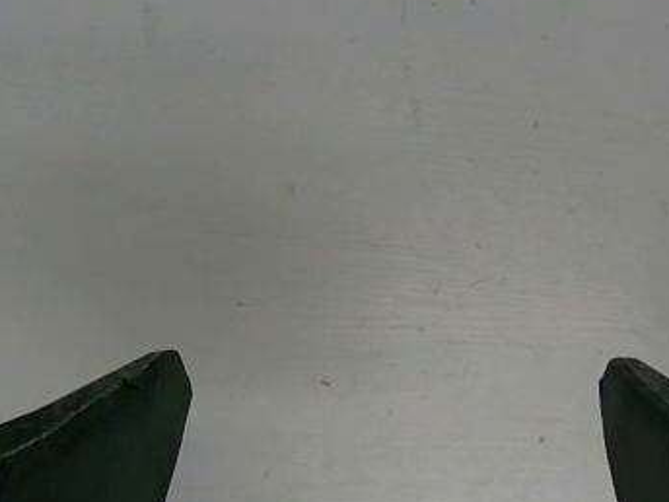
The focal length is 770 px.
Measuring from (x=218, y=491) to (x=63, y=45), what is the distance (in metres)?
0.195

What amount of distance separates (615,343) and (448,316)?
0.247 feet

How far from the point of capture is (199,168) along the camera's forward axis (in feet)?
1.077

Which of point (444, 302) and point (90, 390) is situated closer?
point (90, 390)

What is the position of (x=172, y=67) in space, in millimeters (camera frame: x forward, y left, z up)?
(335, 68, 77)

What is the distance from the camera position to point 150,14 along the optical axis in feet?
1.110

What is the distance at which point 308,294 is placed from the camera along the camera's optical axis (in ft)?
1.053

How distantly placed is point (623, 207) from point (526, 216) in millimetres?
46

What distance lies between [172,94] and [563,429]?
21.8 cm

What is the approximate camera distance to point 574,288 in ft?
1.068

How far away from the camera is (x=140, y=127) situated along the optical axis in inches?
13.00

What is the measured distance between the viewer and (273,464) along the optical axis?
0.309 meters

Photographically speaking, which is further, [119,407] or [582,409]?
[582,409]

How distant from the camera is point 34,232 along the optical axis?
32.1 cm

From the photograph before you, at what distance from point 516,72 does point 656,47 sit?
0.070 meters

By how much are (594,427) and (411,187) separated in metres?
0.130

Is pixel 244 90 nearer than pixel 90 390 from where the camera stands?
No

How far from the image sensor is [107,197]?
325mm

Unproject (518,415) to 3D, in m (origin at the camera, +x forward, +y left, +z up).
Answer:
(0.315, -0.078, -0.070)

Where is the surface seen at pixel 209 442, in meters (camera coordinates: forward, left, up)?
(0.310, 0.050, -0.077)

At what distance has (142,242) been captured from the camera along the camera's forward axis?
0.322m
